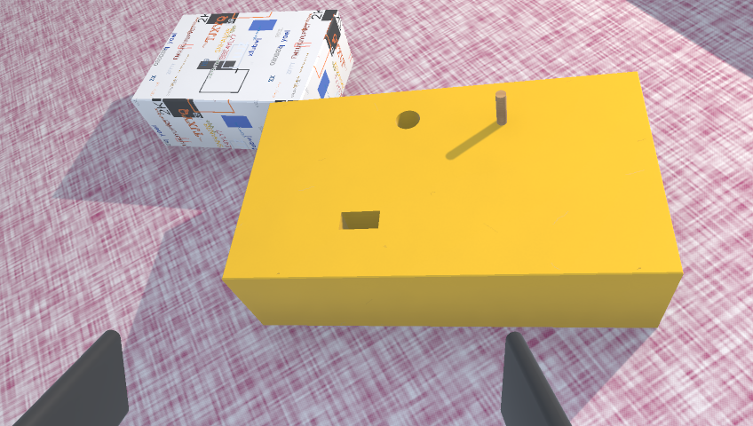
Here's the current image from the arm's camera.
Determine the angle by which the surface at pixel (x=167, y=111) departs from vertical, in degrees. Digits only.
0
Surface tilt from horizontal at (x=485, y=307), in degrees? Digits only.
90
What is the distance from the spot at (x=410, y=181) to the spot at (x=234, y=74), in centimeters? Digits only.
15.0
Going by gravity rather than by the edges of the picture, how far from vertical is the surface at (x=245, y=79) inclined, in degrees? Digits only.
90
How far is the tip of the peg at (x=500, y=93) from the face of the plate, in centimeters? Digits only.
1.8
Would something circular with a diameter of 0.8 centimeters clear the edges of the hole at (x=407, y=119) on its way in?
Yes.
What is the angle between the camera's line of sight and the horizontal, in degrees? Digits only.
54
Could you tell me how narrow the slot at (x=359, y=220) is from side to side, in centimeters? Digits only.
1.0
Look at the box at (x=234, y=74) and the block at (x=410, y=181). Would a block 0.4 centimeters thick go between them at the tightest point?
Yes.
